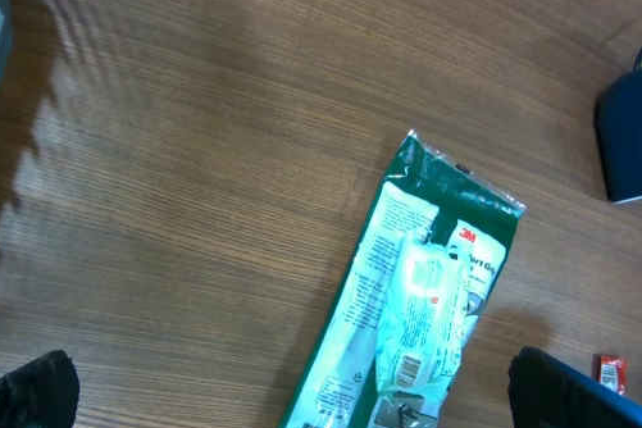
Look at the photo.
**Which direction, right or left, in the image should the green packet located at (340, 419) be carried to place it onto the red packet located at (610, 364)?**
Right.

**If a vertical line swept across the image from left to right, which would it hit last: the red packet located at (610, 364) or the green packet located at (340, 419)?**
The red packet.

